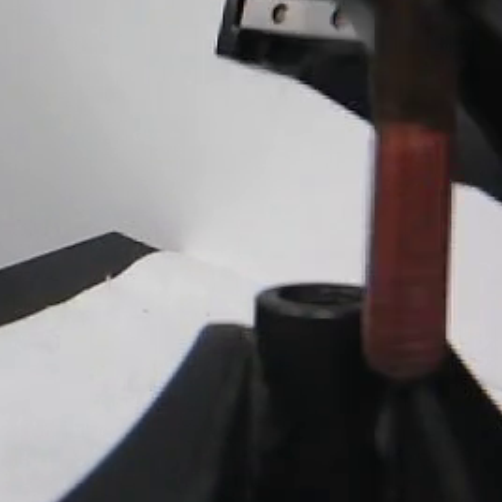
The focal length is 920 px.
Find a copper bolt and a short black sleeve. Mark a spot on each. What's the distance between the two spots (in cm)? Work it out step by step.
Copper bolt: at (411, 100), depth ≈ 9.3 cm
Short black sleeve: at (317, 452), depth ≈ 10.3 cm
Offset across the image ≈ 4.0 cm
Depth offset = 10.3 - 9.3 = 1.0 cm
Total distance = √(offset across the image² + depth offset²) = √(4.0² + 1.0²) = 4.1 cm
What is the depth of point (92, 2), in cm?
84.5
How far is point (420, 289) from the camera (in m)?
0.094
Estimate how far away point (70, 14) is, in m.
0.860
